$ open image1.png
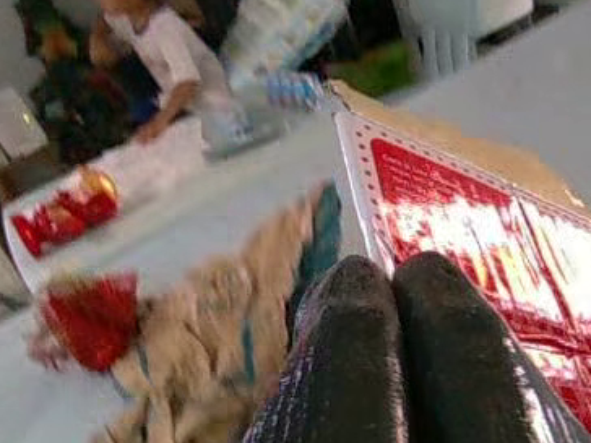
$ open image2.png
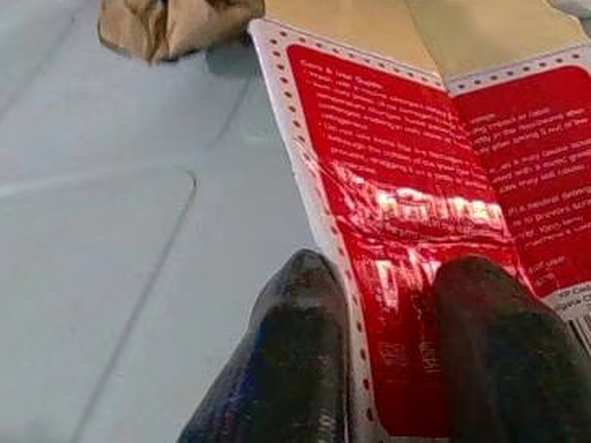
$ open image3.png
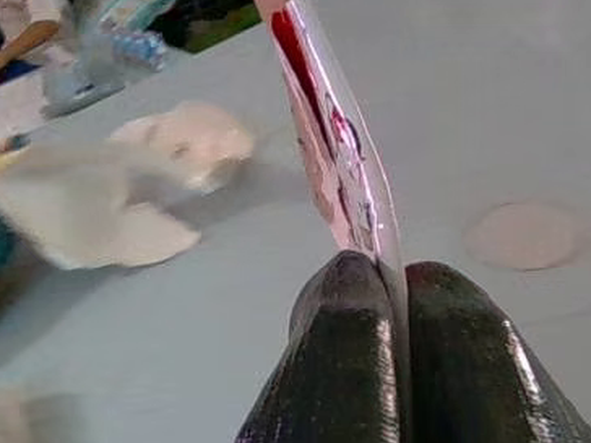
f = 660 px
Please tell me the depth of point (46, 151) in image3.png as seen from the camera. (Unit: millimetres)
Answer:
321 mm
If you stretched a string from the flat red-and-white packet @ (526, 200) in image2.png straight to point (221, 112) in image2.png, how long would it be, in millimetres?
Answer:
99 mm
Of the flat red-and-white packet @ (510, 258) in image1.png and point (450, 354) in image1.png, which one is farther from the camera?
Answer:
the flat red-and-white packet @ (510, 258) in image1.png
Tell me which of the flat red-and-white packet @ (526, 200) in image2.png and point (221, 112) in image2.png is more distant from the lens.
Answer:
point (221, 112) in image2.png
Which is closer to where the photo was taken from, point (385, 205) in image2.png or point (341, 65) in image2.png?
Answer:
point (385, 205) in image2.png
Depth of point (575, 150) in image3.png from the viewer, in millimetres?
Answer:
325 mm
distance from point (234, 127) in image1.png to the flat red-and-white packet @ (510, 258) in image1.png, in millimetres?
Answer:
1211 mm
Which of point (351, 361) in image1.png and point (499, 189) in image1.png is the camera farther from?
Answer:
point (499, 189) in image1.png
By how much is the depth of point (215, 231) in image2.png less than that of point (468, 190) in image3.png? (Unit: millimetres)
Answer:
156 mm
